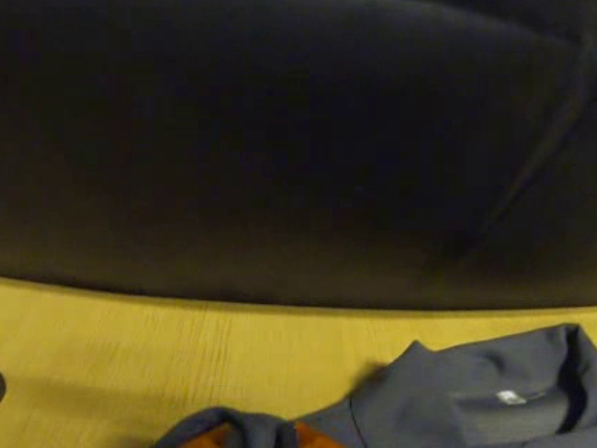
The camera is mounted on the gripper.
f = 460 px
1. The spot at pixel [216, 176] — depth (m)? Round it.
0.23 metres.
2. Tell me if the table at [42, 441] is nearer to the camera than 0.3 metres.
Yes.
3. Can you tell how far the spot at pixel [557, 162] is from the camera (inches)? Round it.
9 inches.
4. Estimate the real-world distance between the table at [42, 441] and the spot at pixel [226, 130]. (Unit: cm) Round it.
23 centimetres.
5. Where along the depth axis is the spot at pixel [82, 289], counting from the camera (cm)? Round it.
33 centimetres.
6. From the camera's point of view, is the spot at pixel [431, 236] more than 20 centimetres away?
Yes.
